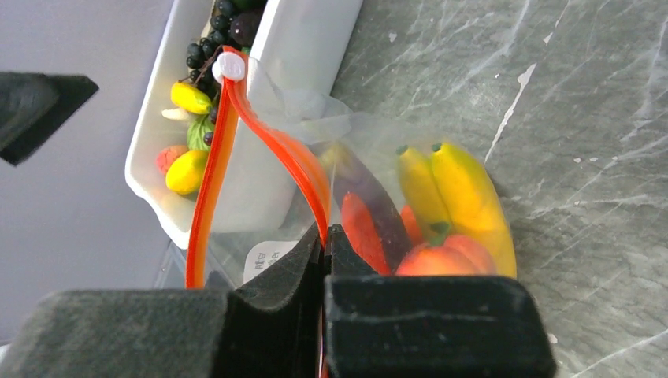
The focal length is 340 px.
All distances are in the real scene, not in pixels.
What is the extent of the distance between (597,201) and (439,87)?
187mm

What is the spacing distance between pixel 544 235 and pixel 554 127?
0.09 metres

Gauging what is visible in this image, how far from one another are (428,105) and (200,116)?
1.232 feet

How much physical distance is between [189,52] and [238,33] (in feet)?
0.47

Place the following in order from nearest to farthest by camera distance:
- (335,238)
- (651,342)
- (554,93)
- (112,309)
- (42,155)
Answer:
(112,309)
(335,238)
(651,342)
(554,93)
(42,155)

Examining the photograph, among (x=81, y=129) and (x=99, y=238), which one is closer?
(x=81, y=129)

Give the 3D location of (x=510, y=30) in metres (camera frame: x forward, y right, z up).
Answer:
(0.334, 0.167, 0.155)

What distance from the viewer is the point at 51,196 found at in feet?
1.86

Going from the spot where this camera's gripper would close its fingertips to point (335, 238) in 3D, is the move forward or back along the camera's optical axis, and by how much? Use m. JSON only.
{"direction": "back", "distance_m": 0.023}

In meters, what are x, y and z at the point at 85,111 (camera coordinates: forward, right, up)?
(0.550, -0.415, 0.124)

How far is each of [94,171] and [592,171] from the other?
711 millimetres

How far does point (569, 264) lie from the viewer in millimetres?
271

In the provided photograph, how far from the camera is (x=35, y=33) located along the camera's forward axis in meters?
0.48

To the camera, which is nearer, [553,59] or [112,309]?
[112,309]

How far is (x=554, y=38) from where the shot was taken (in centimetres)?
30.5

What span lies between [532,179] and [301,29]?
0.962ft

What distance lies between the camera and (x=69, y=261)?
2.058 ft

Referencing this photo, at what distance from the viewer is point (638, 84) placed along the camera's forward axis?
26.1cm

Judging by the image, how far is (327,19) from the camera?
0.42 meters

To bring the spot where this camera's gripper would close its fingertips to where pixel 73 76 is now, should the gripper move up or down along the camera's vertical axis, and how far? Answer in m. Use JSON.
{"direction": "up", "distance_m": 0.091}

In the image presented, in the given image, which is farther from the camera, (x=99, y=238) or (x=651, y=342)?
(x=99, y=238)

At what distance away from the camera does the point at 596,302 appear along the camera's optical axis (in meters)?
0.26

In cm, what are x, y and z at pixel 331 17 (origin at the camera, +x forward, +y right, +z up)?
(42.7, -1.1, 21.3)

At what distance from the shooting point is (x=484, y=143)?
331 mm

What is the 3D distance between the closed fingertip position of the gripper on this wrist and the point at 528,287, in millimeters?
225

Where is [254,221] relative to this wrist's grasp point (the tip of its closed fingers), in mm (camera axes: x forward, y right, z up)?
(301, -107, -27)

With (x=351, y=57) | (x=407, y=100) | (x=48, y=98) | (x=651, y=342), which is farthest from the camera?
(x=351, y=57)
